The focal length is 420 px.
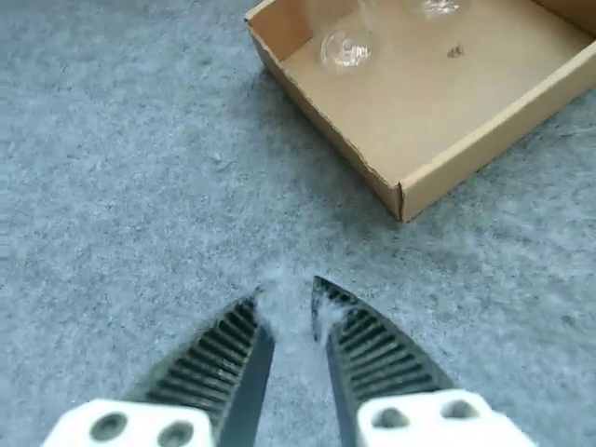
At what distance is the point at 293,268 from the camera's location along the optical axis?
22.5 centimetres

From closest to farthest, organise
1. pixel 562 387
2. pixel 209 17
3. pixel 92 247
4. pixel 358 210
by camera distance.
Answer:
1. pixel 562 387
2. pixel 358 210
3. pixel 92 247
4. pixel 209 17

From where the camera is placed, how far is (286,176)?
24.7 centimetres

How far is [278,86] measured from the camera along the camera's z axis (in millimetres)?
273

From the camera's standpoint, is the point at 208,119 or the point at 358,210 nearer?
the point at 358,210

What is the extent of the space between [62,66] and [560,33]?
0.347 metres

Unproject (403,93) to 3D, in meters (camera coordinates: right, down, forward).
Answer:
(0.062, -0.075, 0.247)

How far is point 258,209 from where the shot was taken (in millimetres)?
244

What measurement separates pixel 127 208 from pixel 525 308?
230 mm

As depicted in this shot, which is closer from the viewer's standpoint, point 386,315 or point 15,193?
point 386,315

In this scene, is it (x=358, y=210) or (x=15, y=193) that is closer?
(x=358, y=210)

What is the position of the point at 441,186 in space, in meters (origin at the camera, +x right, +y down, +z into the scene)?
(0.071, -0.017, 0.206)

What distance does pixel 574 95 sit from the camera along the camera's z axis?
0.690 feet

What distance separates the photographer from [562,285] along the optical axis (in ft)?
0.623

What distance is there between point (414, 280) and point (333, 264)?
4.1 centimetres

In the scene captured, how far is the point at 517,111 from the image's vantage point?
0.184m

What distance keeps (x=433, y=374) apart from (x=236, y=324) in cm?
5.0

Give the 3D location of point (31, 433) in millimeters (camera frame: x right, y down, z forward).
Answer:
(-145, 116, 228)

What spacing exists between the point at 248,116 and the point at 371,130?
80mm

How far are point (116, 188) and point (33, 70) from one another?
0.153 m

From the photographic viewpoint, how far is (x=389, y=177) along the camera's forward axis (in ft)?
0.753

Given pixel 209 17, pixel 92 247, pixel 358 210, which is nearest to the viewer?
pixel 358 210

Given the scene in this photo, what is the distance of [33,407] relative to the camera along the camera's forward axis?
0.234 metres
